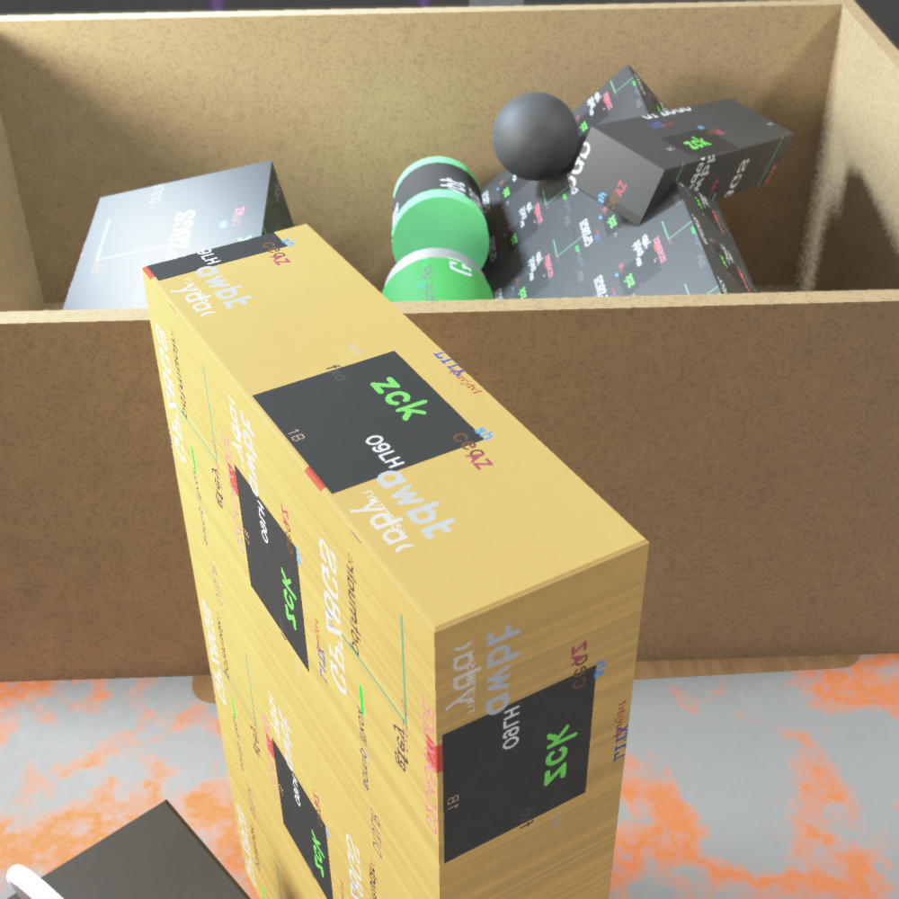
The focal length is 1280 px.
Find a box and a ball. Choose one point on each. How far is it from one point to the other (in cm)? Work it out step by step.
Box: pixel (680, 153), depth ≈ 72.8 cm
Ball: pixel (535, 136), depth ≈ 79.9 cm
Offset across the image ≈ 8.2 cm
Depth offset = 79.9 - 72.8 = 7.1 cm
Distance = √(offset across the image² + depth offset²) = √(8.2² + 7.1²) = 10.8 cm
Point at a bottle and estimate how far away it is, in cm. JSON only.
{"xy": [439, 210], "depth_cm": 78.6}
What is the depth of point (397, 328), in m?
0.367
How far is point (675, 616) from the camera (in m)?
0.669
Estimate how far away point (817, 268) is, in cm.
94.1
